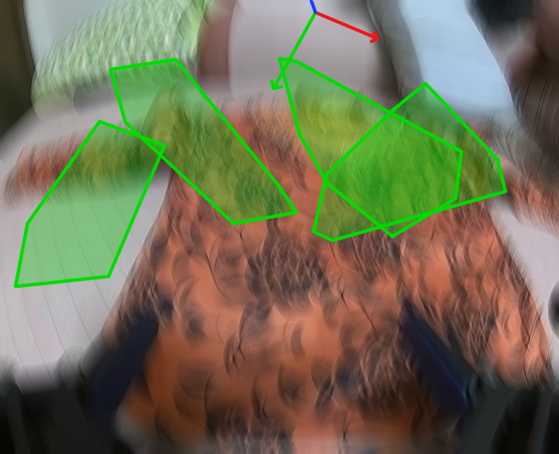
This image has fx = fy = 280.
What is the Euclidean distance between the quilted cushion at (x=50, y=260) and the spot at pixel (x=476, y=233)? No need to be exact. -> 22 inches
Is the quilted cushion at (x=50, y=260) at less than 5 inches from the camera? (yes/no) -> no
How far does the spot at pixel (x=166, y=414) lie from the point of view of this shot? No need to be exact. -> 7 inches
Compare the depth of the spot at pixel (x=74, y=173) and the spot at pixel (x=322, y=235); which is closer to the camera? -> the spot at pixel (x=322, y=235)
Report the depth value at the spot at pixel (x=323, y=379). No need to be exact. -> 8 inches
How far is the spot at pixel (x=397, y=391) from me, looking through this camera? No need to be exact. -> 7 inches
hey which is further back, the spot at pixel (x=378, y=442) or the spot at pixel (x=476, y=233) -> the spot at pixel (x=476, y=233)
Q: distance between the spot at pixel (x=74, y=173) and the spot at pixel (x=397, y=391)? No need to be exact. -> 20 inches
